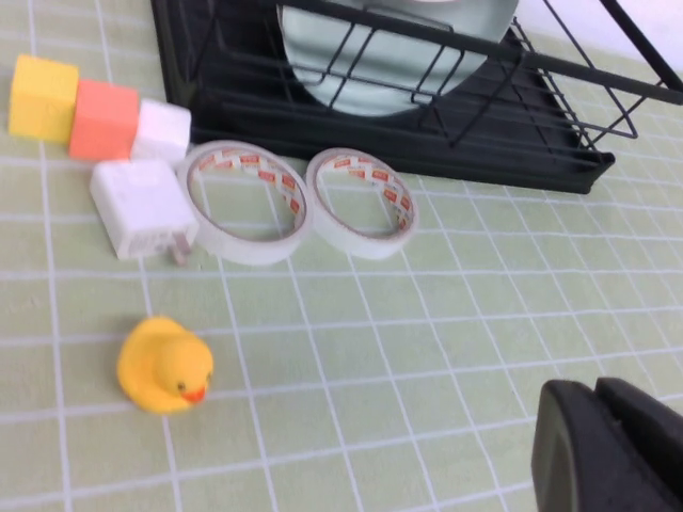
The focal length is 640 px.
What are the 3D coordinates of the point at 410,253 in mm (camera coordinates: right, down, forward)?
(54, -9, 481)

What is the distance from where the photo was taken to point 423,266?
47.9cm

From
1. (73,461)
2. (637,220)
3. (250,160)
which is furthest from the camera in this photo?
(637,220)

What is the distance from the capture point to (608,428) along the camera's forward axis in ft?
0.300

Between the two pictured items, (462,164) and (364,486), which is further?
(462,164)

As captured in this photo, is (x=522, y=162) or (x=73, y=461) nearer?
(x=73, y=461)

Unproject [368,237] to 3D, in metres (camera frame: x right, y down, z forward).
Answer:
(0.022, -0.019, 0.444)

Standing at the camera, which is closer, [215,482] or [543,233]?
[215,482]

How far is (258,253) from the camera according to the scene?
40.3 cm

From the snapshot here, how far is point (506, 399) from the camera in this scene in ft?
1.428

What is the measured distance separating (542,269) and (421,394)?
19.5 centimetres

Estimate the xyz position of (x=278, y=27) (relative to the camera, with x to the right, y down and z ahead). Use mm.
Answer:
(-50, -201, 548)

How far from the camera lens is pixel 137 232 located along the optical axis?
0.359 meters

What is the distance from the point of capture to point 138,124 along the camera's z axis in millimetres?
394

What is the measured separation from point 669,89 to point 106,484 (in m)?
0.551

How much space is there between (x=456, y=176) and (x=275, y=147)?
0.562ft

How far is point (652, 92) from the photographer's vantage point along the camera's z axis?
0.536m

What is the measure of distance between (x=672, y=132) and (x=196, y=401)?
0.757 m

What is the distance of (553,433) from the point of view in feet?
0.333

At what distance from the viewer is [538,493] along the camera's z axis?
111 millimetres

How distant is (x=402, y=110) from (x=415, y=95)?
1.7 cm

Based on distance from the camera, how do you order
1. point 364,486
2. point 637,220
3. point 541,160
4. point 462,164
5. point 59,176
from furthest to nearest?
1. point 637,220
2. point 541,160
3. point 462,164
4. point 59,176
5. point 364,486

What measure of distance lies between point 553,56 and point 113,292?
650mm
